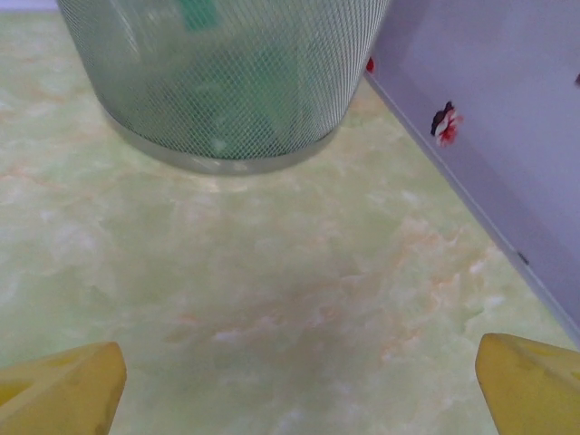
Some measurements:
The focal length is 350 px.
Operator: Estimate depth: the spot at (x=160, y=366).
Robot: The spot at (x=160, y=366) sits about 17.9 cm away.
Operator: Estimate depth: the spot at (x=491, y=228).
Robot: The spot at (x=491, y=228) sits about 27.3 cm away.
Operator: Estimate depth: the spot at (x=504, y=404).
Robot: The spot at (x=504, y=404) sits about 8.2 cm away.
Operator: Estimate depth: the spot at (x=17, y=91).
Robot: The spot at (x=17, y=91) sits about 27.5 cm away.
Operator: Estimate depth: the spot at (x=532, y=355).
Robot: The spot at (x=532, y=355) sits about 7.5 cm away.
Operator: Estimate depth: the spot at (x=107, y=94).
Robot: The spot at (x=107, y=94) sits about 23.9 cm away.
